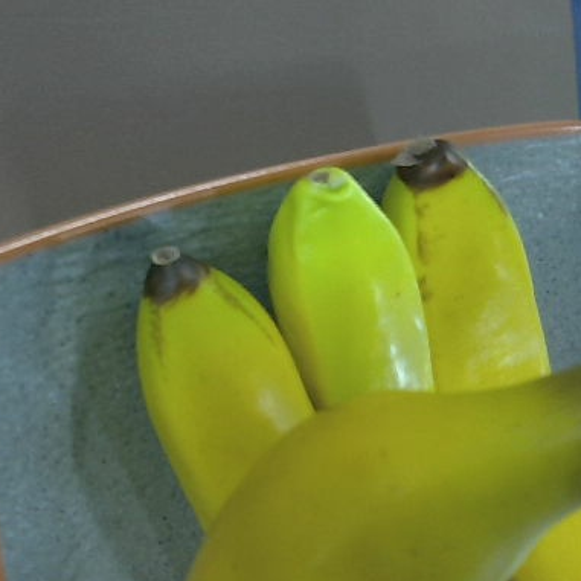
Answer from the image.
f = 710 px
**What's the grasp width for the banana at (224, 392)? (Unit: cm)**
Somewhere near 3.4 centimetres.

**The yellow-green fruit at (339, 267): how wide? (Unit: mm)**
roughly 34 millimetres

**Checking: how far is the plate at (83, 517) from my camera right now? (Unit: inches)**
Approximately 6.5 inches.

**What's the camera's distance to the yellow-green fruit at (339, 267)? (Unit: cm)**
I'd say 15.9 centimetres.

